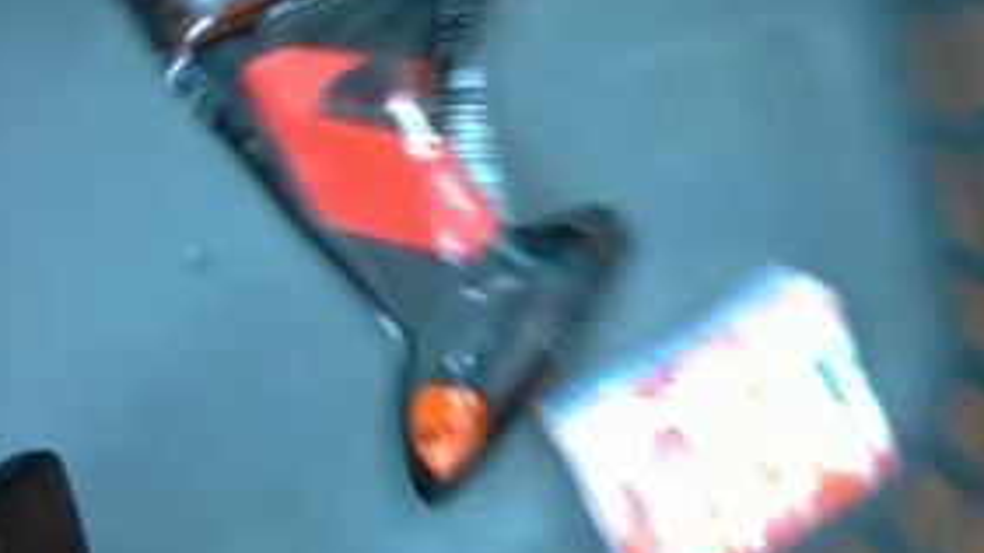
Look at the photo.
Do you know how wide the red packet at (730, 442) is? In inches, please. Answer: 2.9
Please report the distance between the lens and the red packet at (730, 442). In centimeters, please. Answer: 26.6
